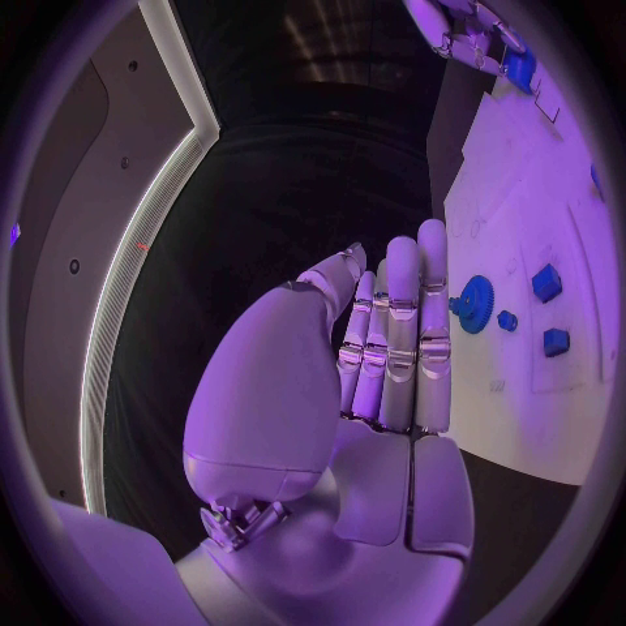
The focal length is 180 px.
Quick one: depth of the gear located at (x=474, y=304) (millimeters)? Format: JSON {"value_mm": 151}
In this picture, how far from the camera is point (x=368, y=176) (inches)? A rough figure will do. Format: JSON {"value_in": 31}
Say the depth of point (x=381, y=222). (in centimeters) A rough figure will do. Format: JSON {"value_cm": 74}
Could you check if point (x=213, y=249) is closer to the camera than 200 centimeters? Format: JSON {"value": true}
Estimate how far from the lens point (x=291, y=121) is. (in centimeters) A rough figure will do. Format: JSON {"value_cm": 98}
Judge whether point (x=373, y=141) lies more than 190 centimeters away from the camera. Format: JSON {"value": false}
